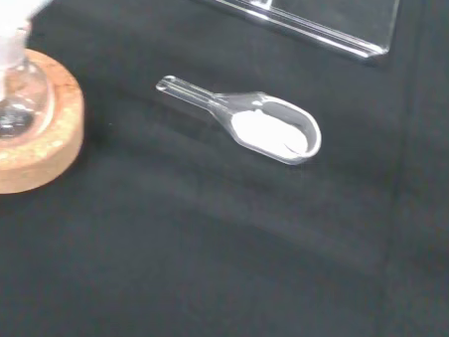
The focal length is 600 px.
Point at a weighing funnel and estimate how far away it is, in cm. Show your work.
Pixel: (252, 118)
Opposite edges: (161, 79), (320, 148)
Apparent span = sqrt((320 - 161)^2 + (148 - 79)^2) = 173 px
Actual span: about 11.0 cm
Distance from the camera = focal length * actual span / apparent span = 600 * 11.0 / 173 = 38.2 cm
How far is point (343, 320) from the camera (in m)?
0.34
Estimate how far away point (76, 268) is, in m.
0.32
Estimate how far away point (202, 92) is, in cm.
39.0
